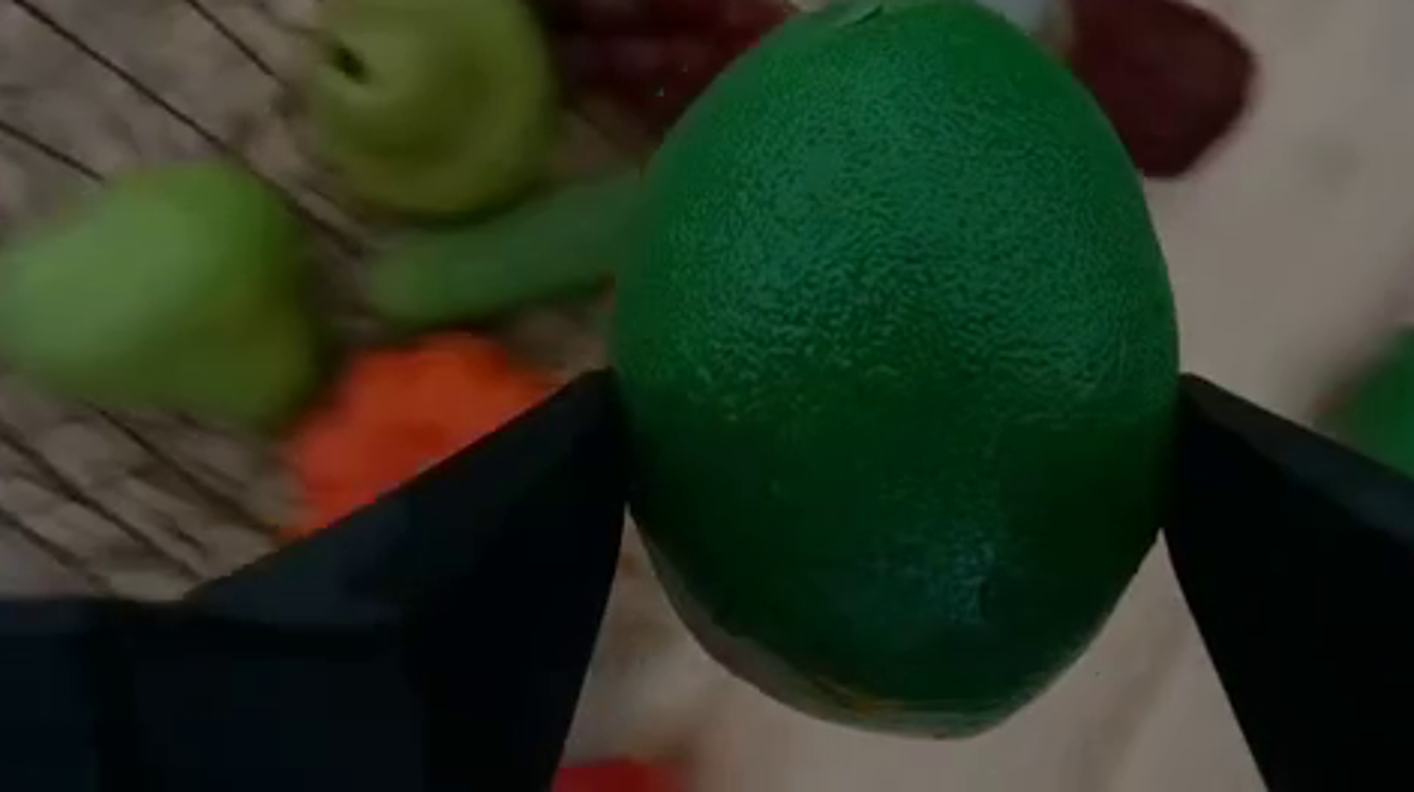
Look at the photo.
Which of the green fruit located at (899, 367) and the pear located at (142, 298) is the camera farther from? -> I think the pear.
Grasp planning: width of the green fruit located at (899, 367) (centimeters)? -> I'd put it at 5.6 cm.
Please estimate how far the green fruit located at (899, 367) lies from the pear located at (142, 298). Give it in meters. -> Just about 0.244 m.
